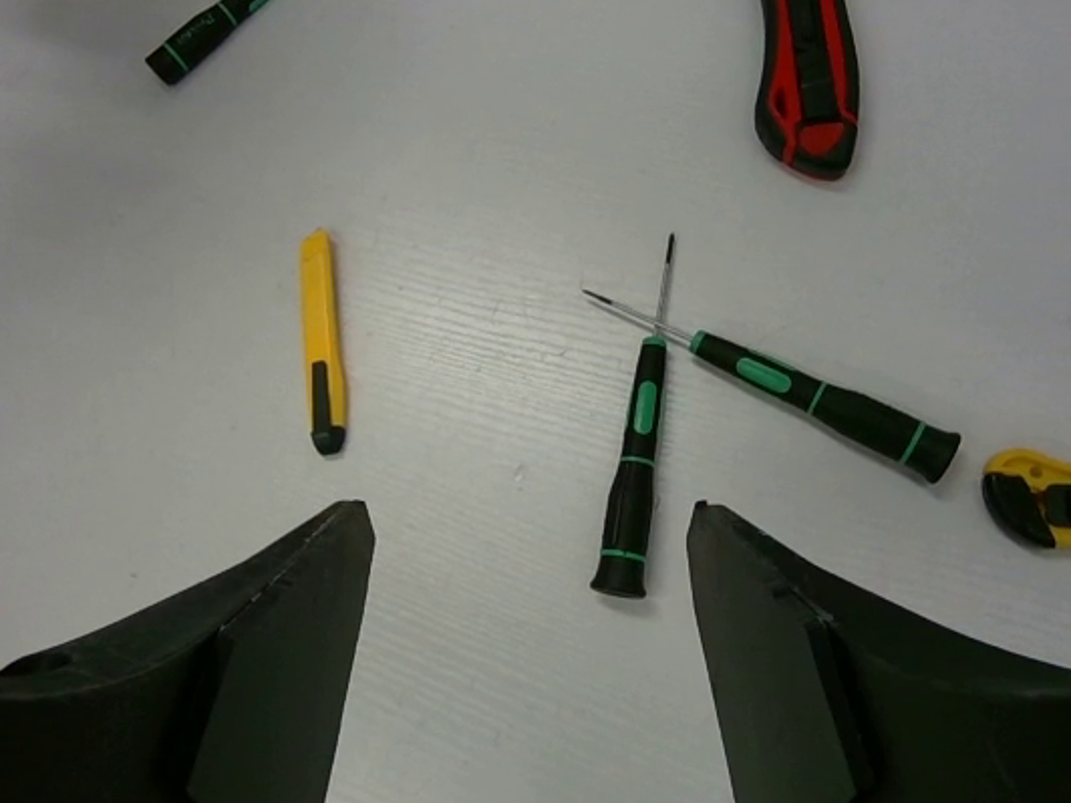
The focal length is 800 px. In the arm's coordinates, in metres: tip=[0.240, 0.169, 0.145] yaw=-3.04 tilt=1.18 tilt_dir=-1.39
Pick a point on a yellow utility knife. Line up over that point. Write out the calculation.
Yellow utility knife: pixel (319, 333)
Where the gripper would land: (610, 589)
Offset right in the image ≈ -0.120 m
Offset up in the image ≈ 0.109 m
Image right, in the arm's axes = (cos(yaw), sin(yaw)) = (cos(-3.04), sin(-3.04)) = (-0.995, -0.101)
Image up, in the arm's axes = (-sin(yaw), cos(yaw)) = (0.101, -0.995)
Move = offset right × image right + offset up × image up = -0.120 × (-0.995, -0.101) + 0.109 × (0.101, -0.995) = (0.130, -0.096) m
Goal = tip + move = (0.240, 0.169) + (0.130, -0.096) = (0.370, 0.073) m
Distance to move = √(0.130² + (-0.096)²) = 0.162 m
Lined up to begin with (within 0.02 m)? 0.162 ≥ 0.02, so no
